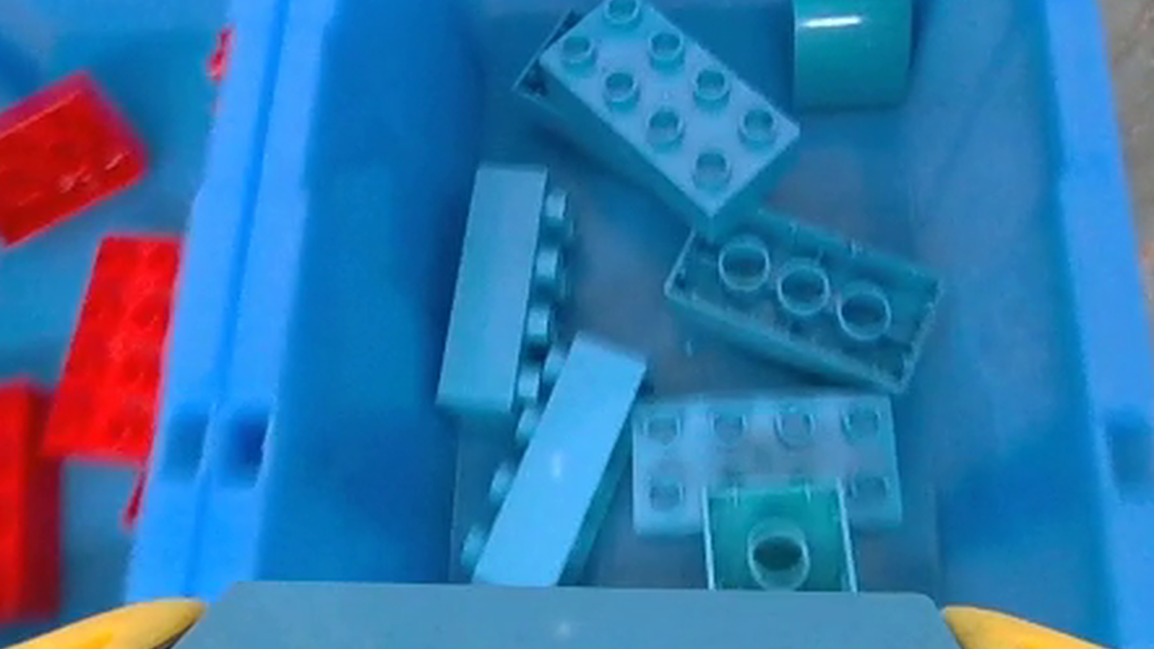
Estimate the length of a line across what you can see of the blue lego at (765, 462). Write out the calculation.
Real span ≈ 6.1 cm
Opposite edges: (634, 467), (895, 458)
Apparent span = √((895 - 634)² + (467 - 458)²) = 261 px
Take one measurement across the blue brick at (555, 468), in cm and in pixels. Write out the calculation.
Real span ≈ 2.2 cm
Opposite edges: (525, 455), (611, 493)
Apparent span = √((611 - 525)² + (493 - 455)²) = 94 px
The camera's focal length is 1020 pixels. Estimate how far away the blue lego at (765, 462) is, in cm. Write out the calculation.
Distance = focal length · real span / apparent span = 1020 · 6.1 / 261 = 23.8 cm
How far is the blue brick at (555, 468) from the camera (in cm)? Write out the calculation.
Distance = focal length · real span / apparent span = 1020 · 2.2 / 94 = 23.9 cm
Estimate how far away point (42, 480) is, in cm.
28.0
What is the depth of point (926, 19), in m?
0.27
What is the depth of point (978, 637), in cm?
8.2
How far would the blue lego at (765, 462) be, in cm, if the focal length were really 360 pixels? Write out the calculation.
Distance = focal length · real span / apparent span = 360 · 6.1 / 261 = 8.4 cm
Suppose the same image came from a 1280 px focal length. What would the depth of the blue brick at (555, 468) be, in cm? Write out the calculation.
Distance = focal length · real span / apparent span = 1280 · 2.2 / 94 = 30.0 cm
